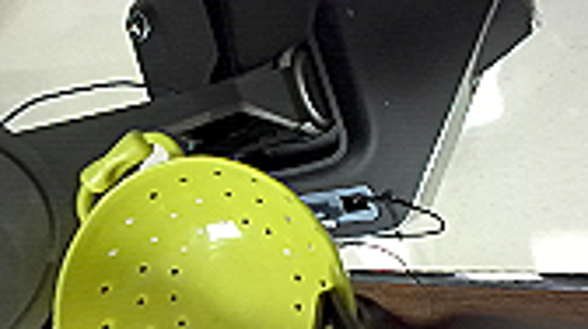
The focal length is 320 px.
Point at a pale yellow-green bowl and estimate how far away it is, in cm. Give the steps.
Location: (201, 250)
Edge pixels: (78, 229), (323, 229)
Size in the image = 323 − 78 = 245 px
Real size ≈ 11.2 cm
Distance from the camera = focal length × real size / size in the image = 320 × 11.2 / 245 = 14.6 cm
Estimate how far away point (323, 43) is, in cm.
41.8
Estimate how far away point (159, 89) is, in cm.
64.3
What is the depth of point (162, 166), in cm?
14.3
